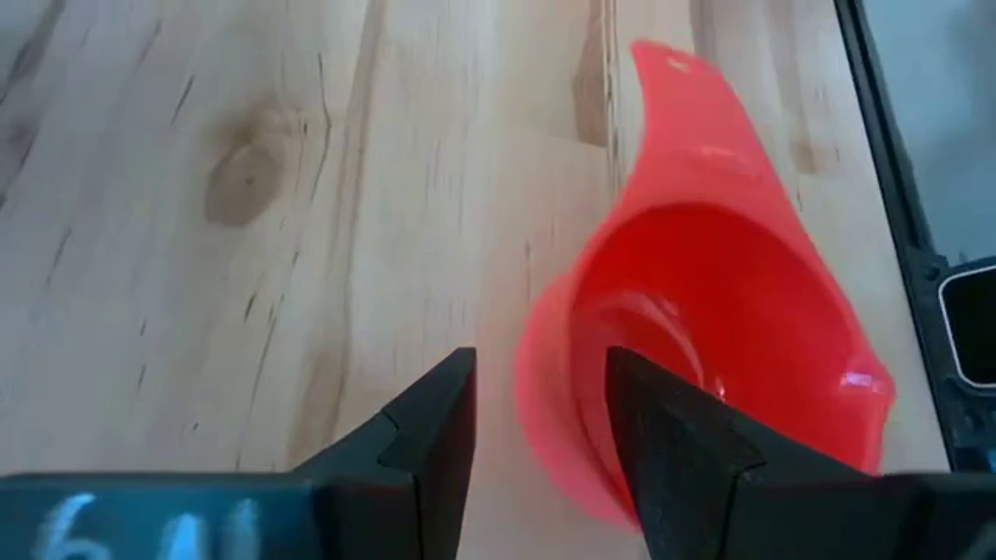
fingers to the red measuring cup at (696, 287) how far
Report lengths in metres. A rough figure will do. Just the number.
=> 0.06
